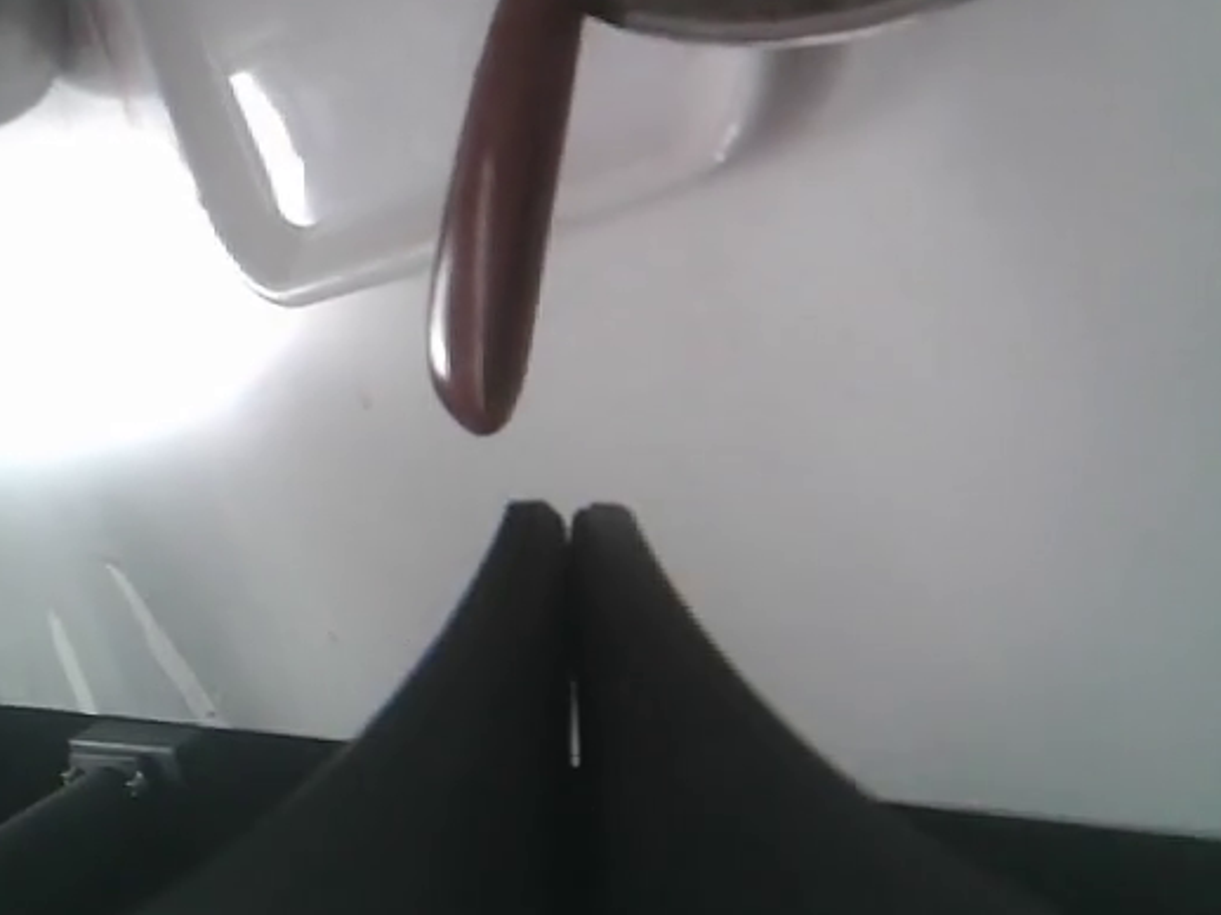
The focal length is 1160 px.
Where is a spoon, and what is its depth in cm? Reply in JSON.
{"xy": [489, 272], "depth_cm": 15.2}
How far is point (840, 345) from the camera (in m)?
0.21
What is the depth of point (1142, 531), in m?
0.18
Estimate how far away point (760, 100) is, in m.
0.21
